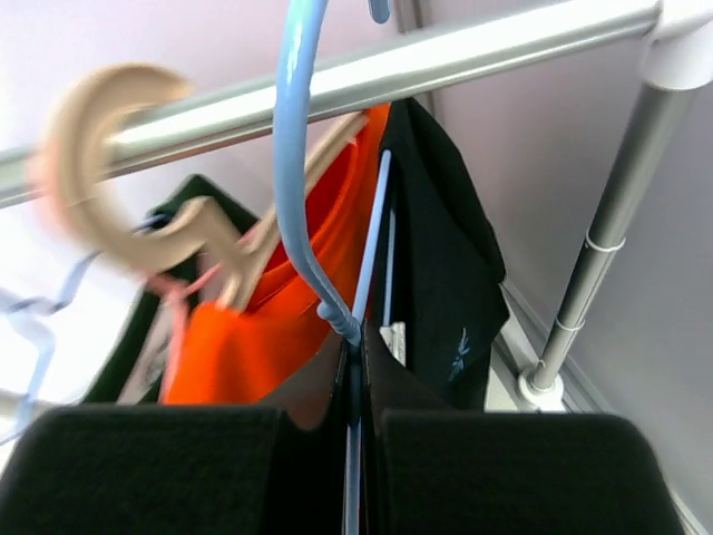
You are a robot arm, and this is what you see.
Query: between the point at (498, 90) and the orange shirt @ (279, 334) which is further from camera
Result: My answer is the point at (498, 90).
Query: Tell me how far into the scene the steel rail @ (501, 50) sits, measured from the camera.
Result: It's 141 millimeters away.
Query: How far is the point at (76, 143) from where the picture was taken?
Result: 144 millimeters, roughly.
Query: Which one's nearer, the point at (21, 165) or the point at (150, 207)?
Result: The point at (21, 165).
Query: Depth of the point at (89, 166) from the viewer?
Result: Roughly 149 millimeters.
